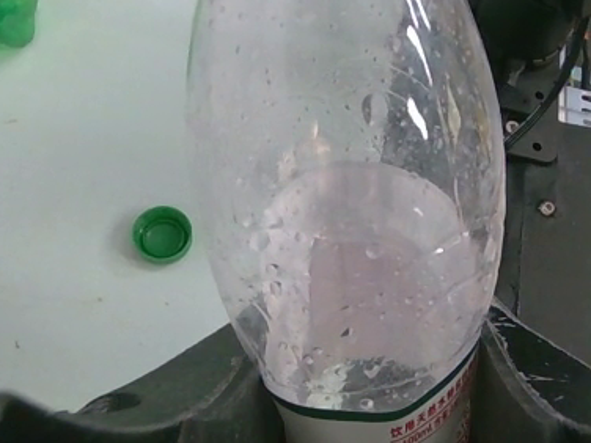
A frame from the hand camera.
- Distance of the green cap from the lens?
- 0.334 m
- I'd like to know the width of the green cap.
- 0.030 m
